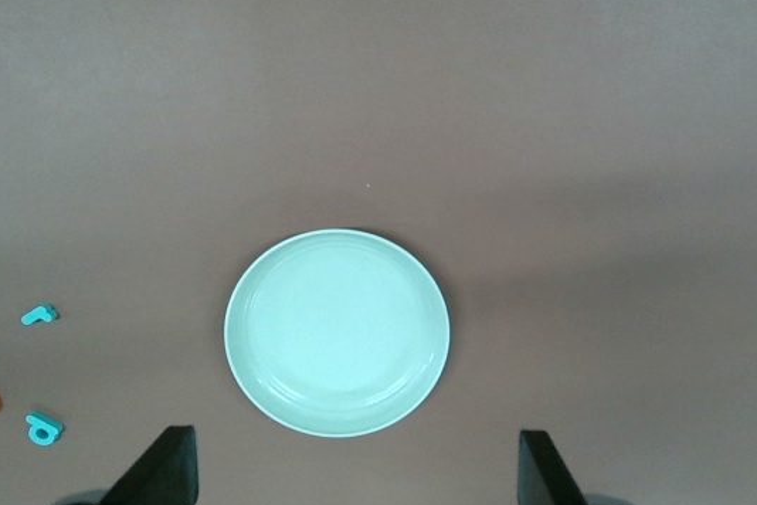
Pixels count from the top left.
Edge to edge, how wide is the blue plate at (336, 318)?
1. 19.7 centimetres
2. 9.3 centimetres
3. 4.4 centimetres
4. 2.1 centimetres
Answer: 1. 19.7 centimetres
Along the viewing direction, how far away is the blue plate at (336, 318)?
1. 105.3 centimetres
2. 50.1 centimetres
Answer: 2. 50.1 centimetres
